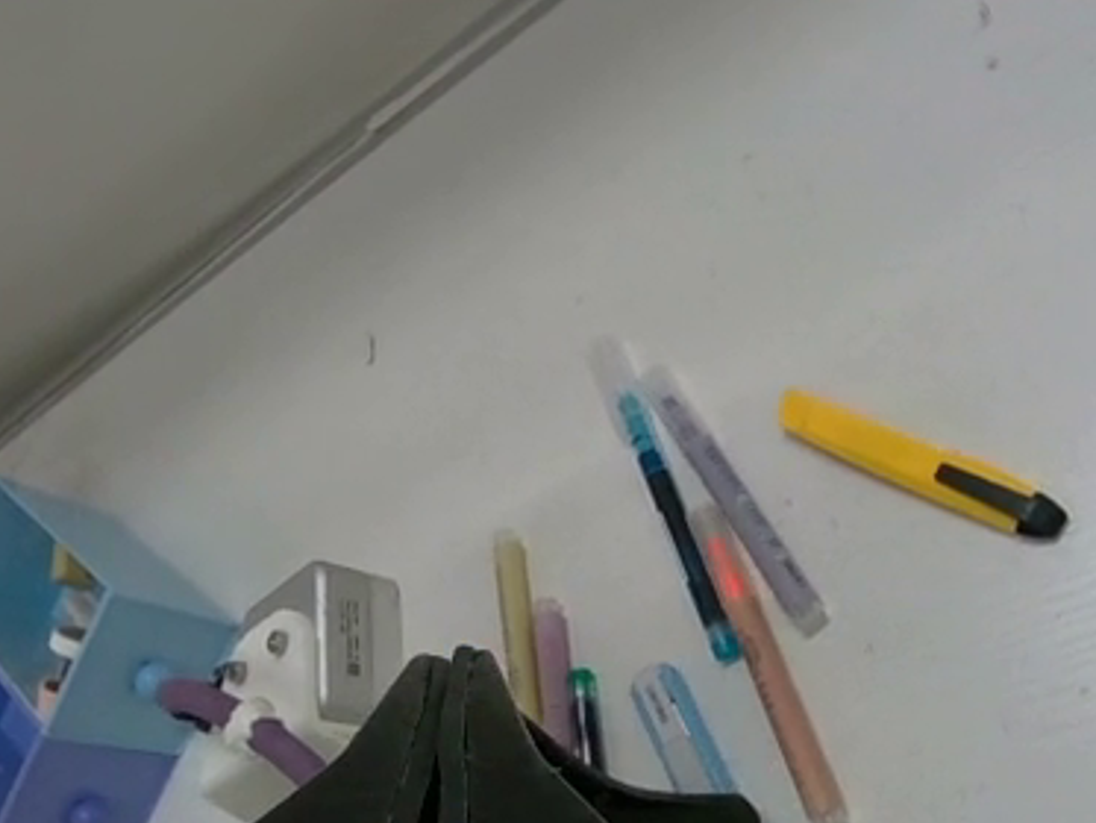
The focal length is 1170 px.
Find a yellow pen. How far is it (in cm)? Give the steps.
Pixel: (950, 477)
Edges: (782, 407), (1061, 525)
Apparent span = √((1061 - 782)² + (525 - 407)²) = 303 px
Real span ≈ 9.9 cm
Distance from the camera = focal length × real span / apparent span = 1170 × 9.9 / 303 = 38.2 cm
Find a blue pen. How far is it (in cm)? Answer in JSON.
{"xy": [612, 365], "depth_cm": 46.3}
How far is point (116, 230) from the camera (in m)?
0.707
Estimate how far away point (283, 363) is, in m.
0.609
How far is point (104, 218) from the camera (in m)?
0.694
